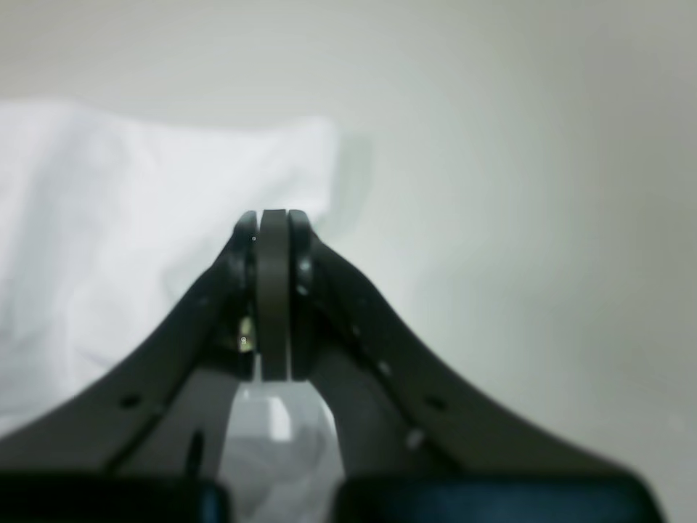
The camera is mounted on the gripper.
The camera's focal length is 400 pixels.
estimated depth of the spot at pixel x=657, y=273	20.2 centimetres
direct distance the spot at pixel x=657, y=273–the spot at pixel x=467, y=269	8.9 centimetres
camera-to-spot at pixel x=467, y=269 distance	19.4 centimetres
